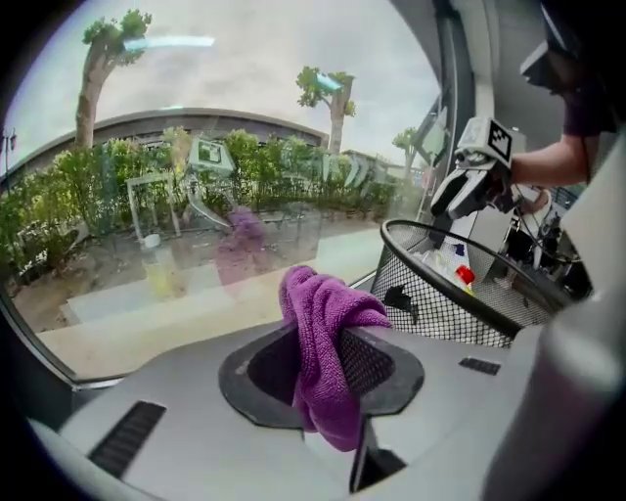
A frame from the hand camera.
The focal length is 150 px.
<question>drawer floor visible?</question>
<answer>no</answer>
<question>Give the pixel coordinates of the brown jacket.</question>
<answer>no brown jacket in view</answer>
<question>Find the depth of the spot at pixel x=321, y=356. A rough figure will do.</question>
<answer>88 mm</answer>
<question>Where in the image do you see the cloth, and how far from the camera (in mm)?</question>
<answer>x=323, y=324, 97 mm</answer>
